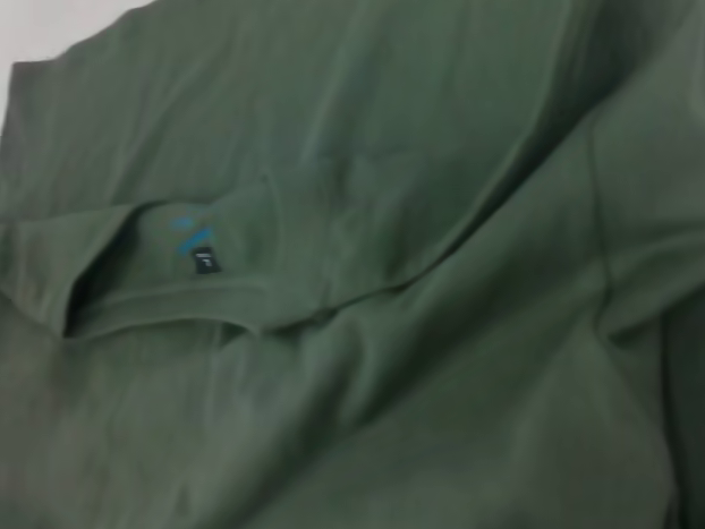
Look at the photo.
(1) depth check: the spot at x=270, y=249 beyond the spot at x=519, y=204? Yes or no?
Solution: yes
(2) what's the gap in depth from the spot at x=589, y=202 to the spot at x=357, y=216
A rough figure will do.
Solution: The spot at x=357, y=216 sits 7 cm further back.
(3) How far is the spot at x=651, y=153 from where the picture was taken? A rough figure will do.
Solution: Approximately 21 cm.
